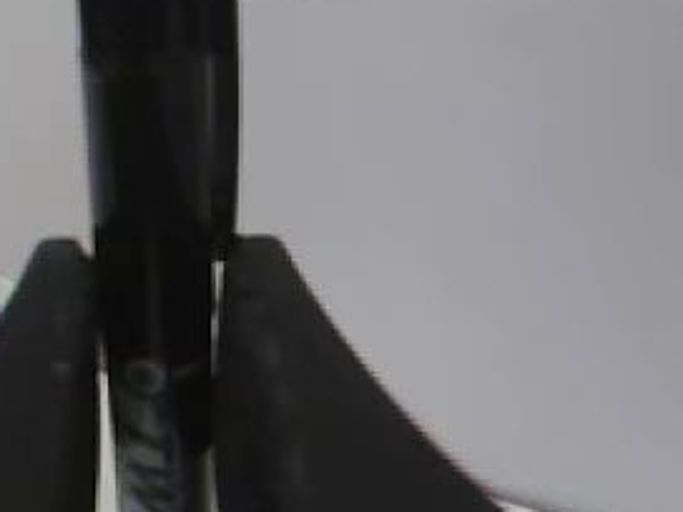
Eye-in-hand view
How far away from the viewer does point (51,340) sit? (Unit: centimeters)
9.7 centimeters
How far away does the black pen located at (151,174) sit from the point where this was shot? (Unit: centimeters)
10.1 centimeters
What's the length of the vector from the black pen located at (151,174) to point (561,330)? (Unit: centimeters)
24.4 centimeters
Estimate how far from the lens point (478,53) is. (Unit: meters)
0.286 meters
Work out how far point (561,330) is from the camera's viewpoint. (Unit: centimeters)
33.3 centimeters
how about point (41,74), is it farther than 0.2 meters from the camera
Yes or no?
Yes
